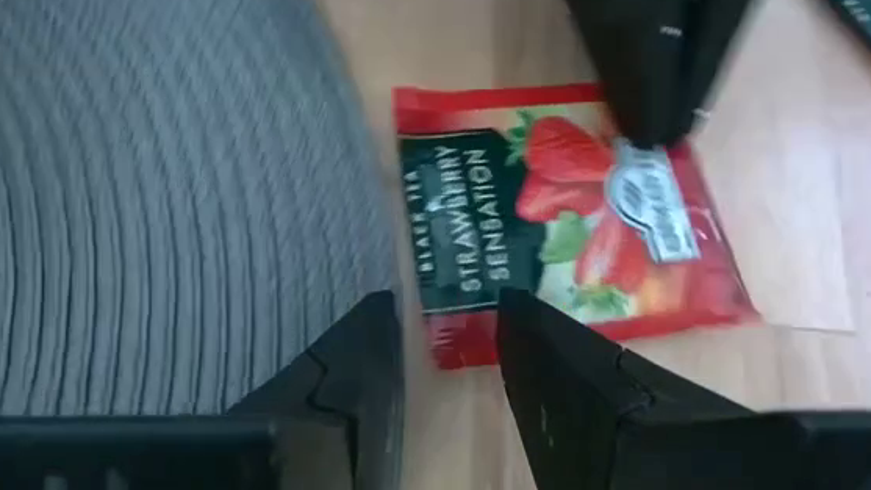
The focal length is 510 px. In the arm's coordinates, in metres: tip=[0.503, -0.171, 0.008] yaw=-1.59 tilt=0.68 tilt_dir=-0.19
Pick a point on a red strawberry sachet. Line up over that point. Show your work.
Red strawberry sachet: at (563, 215)
Going straight down, the gripper lands at: (434, 306)
Gap right in the image ≈ 0.033 m
Gap up in the image ≈ 0.023 m
Image right, in the arm's axes = (cos(yaw), sin(yaw)) = (cos(-1.59), sin(-1.59)) = (-0.019, -1.000)
Image up, in the arm's axes = (-sin(yaw), cos(yaw)) = (1.000, -0.019)
Move = gap right * image right + gap up * image up = 0.033 * (-0.019, -1.000) + 0.023 * (1.000, -0.019) = (0.022, -0.033) m
Goal = tip + move = (0.503, -0.171) + (0.022, -0.033) = (0.525, -0.204) m
Distance to move = sqrt(0.022^2 + (-0.033)^2) = 0.040 m
Already lined up (within 0.02 m)? 0.040 >= 0.02, so no
